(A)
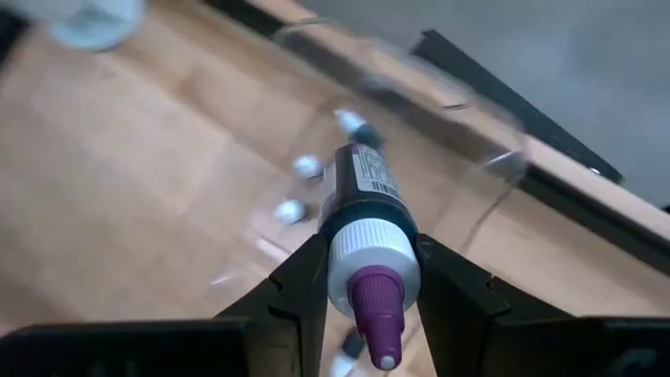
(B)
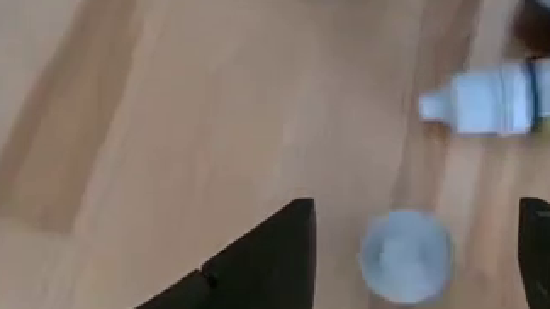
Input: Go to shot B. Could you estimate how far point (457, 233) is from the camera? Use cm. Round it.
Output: Approx. 14 centimetres
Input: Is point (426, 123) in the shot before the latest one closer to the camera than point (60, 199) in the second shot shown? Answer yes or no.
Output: No
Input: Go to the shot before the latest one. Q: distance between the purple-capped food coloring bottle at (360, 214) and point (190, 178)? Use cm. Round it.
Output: Approx. 27 centimetres
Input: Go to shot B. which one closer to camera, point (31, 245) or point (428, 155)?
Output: Point (428, 155)
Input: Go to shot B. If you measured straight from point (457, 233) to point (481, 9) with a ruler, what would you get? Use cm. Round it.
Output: Approx. 6 centimetres
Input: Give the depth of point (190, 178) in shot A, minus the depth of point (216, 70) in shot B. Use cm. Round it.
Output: 16 centimetres
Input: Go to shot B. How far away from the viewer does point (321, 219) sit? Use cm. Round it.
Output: Approx. 15 centimetres
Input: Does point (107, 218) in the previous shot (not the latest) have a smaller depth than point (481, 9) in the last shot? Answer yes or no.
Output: No
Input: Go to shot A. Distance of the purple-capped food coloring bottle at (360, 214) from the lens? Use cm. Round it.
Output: Approx. 11 centimetres
